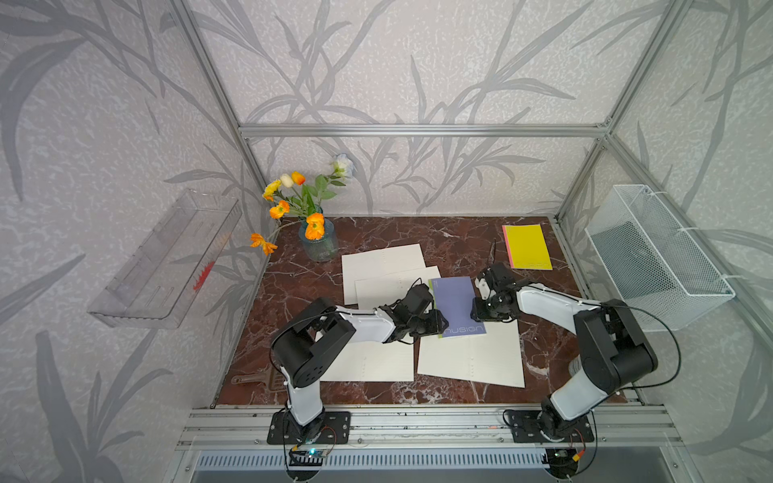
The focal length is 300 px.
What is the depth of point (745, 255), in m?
0.599
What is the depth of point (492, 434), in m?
0.745
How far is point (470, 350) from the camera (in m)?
0.875
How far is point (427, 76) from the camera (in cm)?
86.4
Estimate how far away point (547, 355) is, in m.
0.876
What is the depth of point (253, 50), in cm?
80.0
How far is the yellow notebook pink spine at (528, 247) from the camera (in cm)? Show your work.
Actual size ≈ 16.3 cm
Edges: (507, 248), (548, 246)
Size in pixels = √((548 − 507)² + (248 − 246)²) = 41 px
Distance from the camera = focal length × actual size ÷ size in pixels = 300 × 16.3 ÷ 41 = 119.3 cm
